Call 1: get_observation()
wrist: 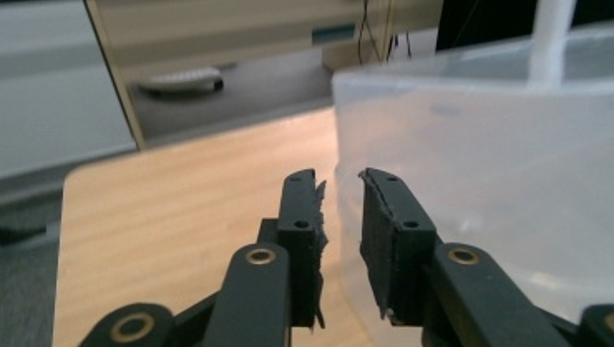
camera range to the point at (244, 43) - 4.6 feet
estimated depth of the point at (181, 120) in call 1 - 5.6 feet
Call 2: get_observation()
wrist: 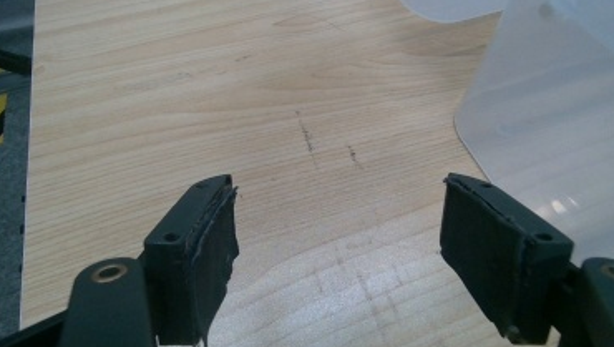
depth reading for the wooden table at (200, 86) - 0.7 feet
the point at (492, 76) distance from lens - 0.6 feet
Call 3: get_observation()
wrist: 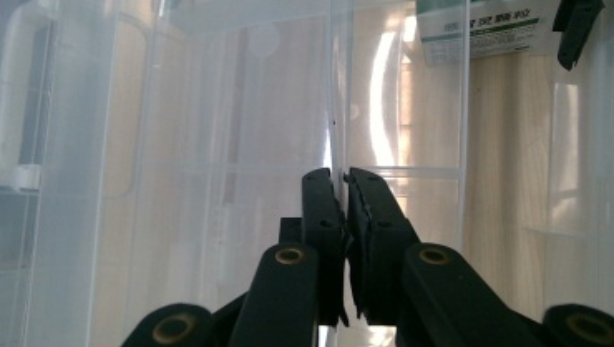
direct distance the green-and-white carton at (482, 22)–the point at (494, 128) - 0.3 feet
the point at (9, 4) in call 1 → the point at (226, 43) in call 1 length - 2.3 feet
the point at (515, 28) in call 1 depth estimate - 4.1 feet
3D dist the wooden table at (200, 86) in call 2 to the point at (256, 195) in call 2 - 0.3 feet
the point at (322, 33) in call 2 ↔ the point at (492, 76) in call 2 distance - 0.4 feet
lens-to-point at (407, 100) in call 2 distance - 0.7 feet
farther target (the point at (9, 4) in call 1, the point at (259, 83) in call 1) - The point at (259, 83) in call 1
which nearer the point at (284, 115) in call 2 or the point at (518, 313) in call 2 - The point at (518, 313) in call 2
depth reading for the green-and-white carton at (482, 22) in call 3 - 0.7 feet
